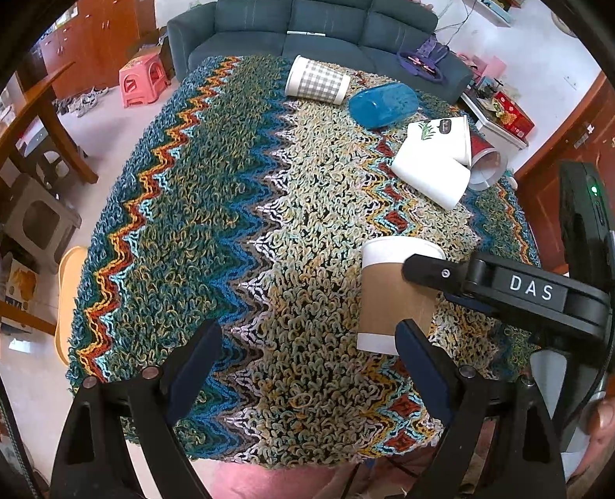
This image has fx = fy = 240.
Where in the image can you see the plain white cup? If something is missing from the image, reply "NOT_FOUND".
<433, 172>
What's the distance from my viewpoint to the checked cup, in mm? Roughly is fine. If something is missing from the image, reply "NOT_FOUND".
268 millimeters.
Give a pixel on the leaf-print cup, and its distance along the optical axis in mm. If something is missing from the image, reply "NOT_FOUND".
<442, 138>, 236 millimeters
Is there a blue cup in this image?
Yes.
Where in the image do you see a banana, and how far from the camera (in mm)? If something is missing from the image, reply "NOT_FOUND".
NOT_FOUND
